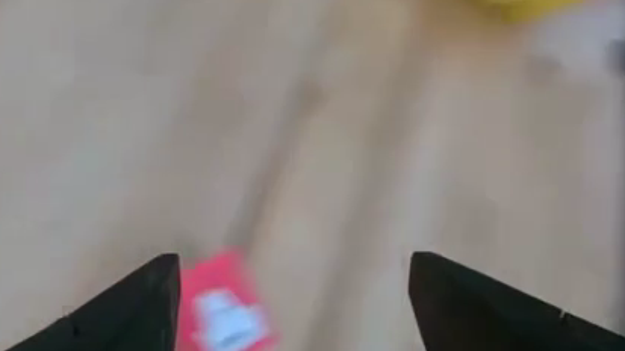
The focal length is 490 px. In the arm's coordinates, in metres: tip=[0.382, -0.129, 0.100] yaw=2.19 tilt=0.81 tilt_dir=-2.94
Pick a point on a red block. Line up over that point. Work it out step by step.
Red block: pixel (220, 330)
Spot straight below the gripper: (196, 308)
Error right in the image: about 0.008 m
Error up in the image: about -0.007 m
Image right, in the arm's axes = (cos(yaw), sin(yaw)) = (cos(2.19), sin(2.19)) = (-0.580, 0.814)
Image up, in the arm's axes = (-sin(yaw), cos(yaw)) = (-0.814, -0.580)
Move = error right * image right + error up * image up = 0.008 * (-0.580, 0.814) + (-0.007) * (-0.814, -0.580) = (0.001, 0.011) m
Target = tip + move = (0.382, -0.129) + (0.001, 0.011) = (0.383, -0.118) m
Length of the move = sqrt(0.001^2 + 0.011^2) = 0.011 m
Lined up before moving (within 0.02 m)? 0.011 < 0.02, so yes
